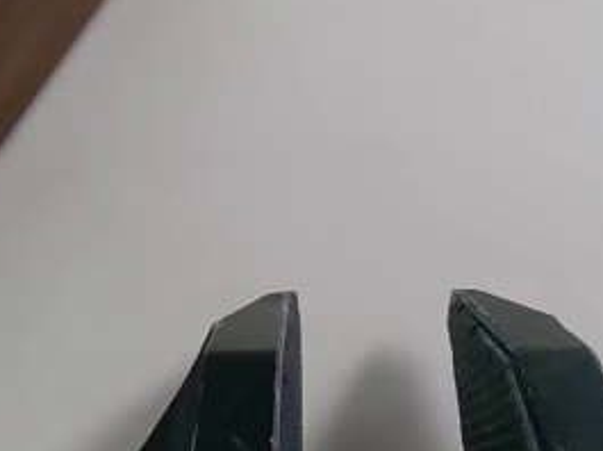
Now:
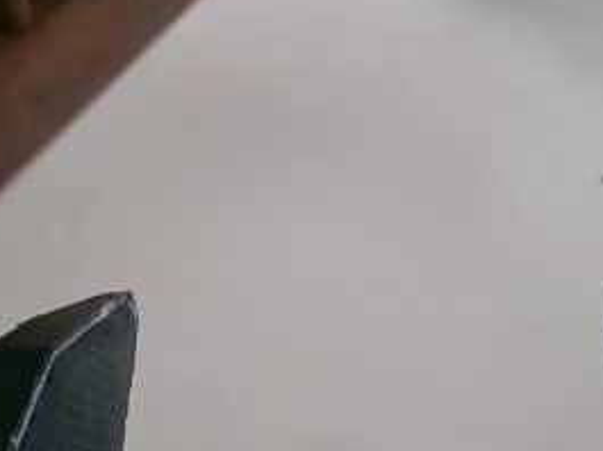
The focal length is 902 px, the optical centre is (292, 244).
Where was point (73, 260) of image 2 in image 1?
[170, 103]
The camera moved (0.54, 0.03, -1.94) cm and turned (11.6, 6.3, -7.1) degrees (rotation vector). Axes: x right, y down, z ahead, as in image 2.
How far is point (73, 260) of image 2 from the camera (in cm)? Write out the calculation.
In image 1: (170, 103)
Lens distortion: small
Without the rotation = (170, 103) rotated by (-11.6, -6.3, 7.1) degrees = (77, 265)
Shift in y = 265 − 260 = 5 px, too small to triangulate
Estimated depth ≈ 16.7 cm
